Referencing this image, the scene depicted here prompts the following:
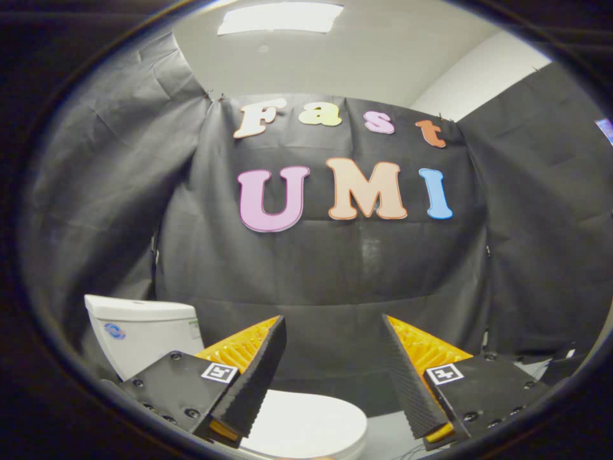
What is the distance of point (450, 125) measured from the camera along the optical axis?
102.9cm

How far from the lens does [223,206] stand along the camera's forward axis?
81.2cm

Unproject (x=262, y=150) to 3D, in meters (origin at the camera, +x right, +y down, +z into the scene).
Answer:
(-0.208, -0.408, 0.870)

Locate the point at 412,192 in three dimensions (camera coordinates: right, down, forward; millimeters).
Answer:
(453, -194, 816)

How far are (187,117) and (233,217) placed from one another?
723 millimetres

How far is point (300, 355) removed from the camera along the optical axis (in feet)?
1.947

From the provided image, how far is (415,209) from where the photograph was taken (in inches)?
31.16

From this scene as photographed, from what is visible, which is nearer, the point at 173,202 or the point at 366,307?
the point at 366,307

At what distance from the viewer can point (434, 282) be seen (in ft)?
2.303

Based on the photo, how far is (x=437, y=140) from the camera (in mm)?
953

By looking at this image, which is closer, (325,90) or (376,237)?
(376,237)

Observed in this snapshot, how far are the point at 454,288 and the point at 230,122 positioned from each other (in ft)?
4.752

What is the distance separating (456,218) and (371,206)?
0.444 metres

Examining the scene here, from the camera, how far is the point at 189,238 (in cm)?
74.2

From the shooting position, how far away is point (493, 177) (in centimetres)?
80.2

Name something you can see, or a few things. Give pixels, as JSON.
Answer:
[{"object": "ceiling light", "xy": [280, 17]}, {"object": "toilet tank", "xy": [138, 335]}, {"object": "toilet lid", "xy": [310, 425]}]

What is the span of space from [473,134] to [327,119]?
1006 mm
